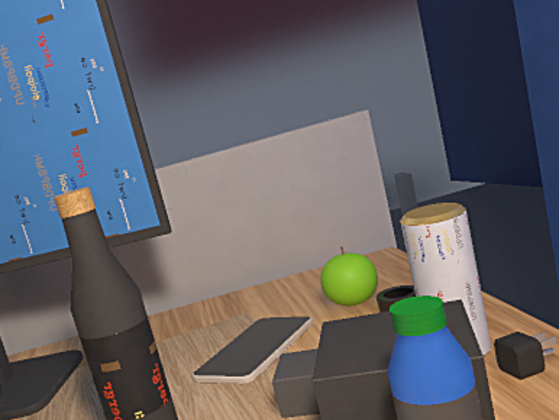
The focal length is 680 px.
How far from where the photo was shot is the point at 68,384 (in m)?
0.765

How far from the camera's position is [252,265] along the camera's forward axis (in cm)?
101.0

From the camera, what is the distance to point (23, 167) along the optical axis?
726mm

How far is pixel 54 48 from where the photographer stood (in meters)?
0.701

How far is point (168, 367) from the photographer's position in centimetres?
75.0

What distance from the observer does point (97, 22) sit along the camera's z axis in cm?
69.4

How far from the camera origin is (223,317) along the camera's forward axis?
0.880 meters
